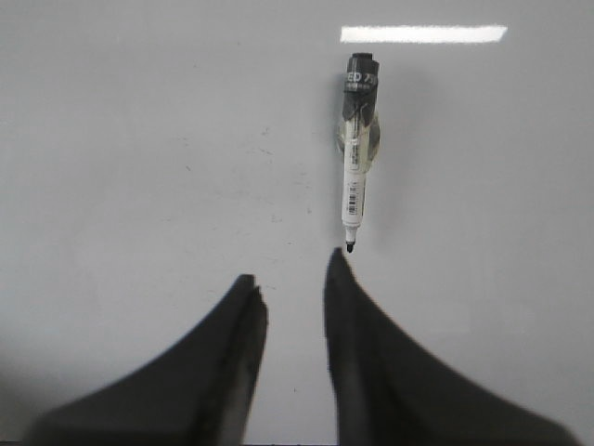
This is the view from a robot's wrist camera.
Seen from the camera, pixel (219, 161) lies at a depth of 32 centimeters.
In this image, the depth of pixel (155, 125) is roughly 32 centimeters.
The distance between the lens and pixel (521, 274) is 35 centimeters.
